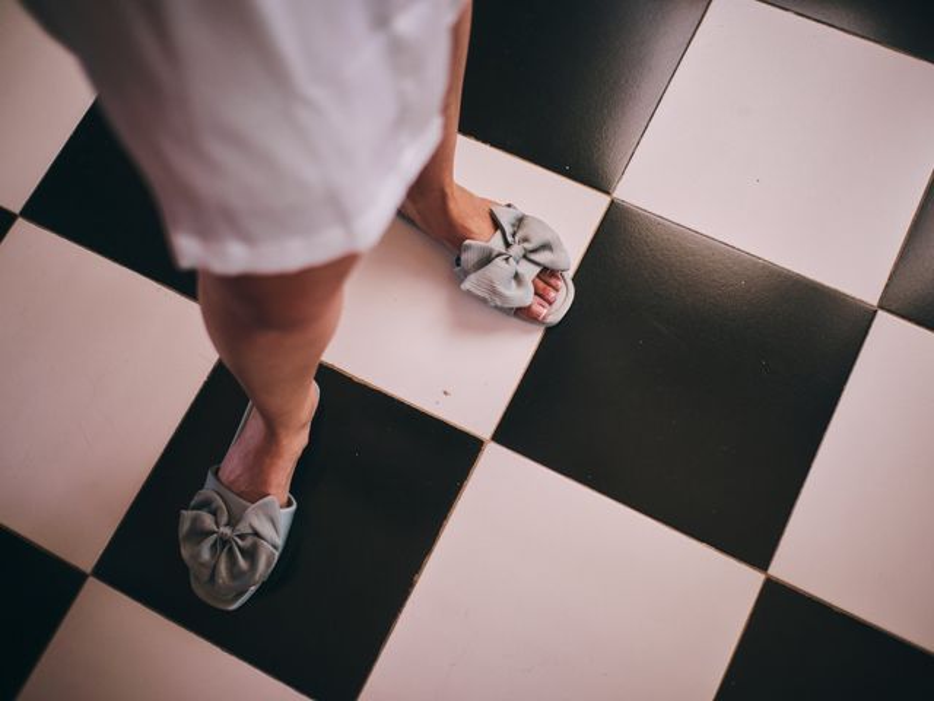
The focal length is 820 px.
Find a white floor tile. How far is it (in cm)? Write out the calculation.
Location: (445, 319)
Edges: (390, 392), (545, 173)
Size in pixels = √((545 − 390)² + (392 − 173)²) = 268 px
True size ≈ 28.4 cm
Distance = focal length × true size ÷ size in pixels = 820 × 28.4 ÷ 268 = 86.9 cm
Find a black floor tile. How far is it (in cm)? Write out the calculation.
Location: (688, 383)
Edges: (545, 339), (828, 421)
Size in pixels = √((828 − 545)² + (421 − 339)²) = 295 px
True size ≈ 30.7 cm
Distance = focal length × true size ÷ size in pixels = 820 × 30.7 ÷ 295 = 85.3 cm
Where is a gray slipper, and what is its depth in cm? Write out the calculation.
Location: (231, 538)
Edges: (216, 605), (315, 383)
Size in pixels = √((315 − 216)² + (605 − 383)²) = 243 px
True size ≈ 22.7 cm
Distance = focal length × true size ÷ size in pixels = 820 × 22.7 ÷ 243 = 76.6 cm
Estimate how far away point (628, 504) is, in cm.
81.9
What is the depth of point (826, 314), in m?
0.86
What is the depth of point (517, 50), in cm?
94.7
